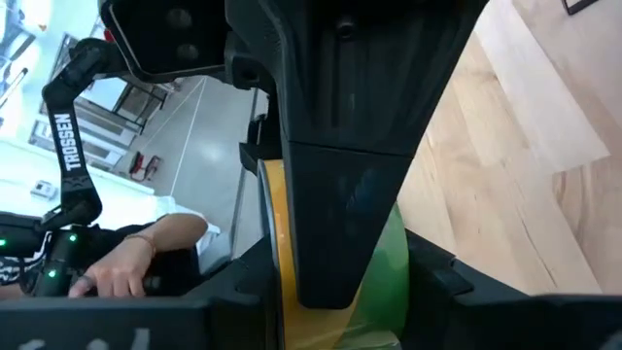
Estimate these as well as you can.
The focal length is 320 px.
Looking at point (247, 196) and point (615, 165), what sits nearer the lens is point (615, 165).
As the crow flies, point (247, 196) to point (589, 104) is 2339 mm.
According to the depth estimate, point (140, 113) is 5979 mm from the camera.
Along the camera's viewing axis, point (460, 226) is 318 mm out.
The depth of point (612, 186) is 244 mm.
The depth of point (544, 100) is 306 mm.
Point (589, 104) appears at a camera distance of 277 mm.
